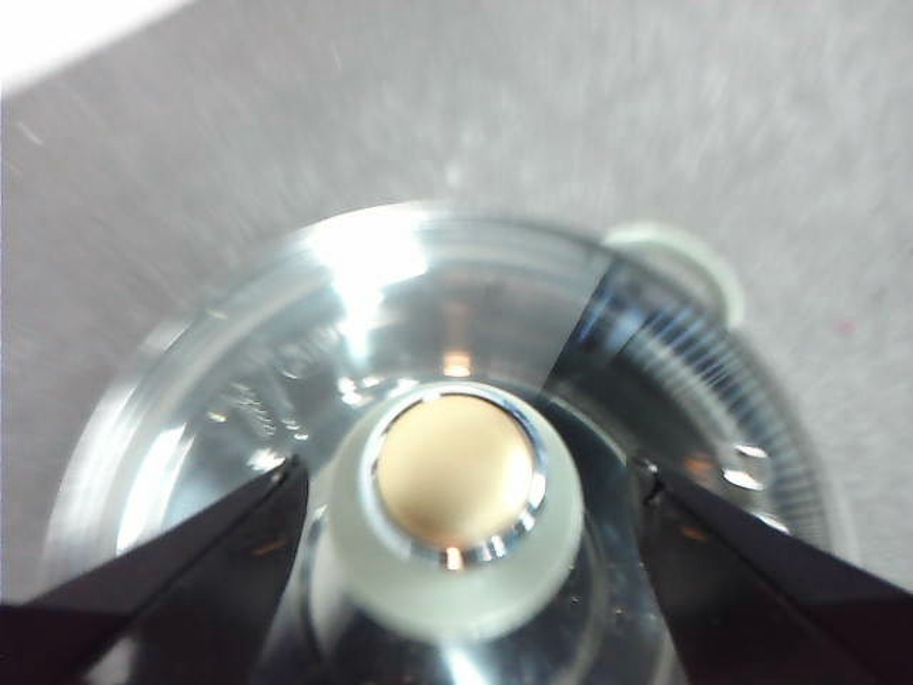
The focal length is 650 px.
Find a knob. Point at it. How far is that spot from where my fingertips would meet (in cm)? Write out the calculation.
Where the fingertips would meet: at (466, 474), depth ≈ 13.3 cm
Knob: at (452, 520), depth ≈ 15.5 cm
Forward = object depth - fingertip depth = 15.5 - 13.3 = 2.2 cm
Right of the fingertips ≈ -0.3 cm
Down from the fingertips ≈ 1.5 cm
Straight-line distance = sqrt(forward^2 + right^2 + down^2) = sqrt(2.2^2 + (-0.3)^2 + 1.5^2) = 2.7 cm
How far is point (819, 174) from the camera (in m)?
0.460
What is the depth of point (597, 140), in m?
0.472
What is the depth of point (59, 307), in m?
0.401
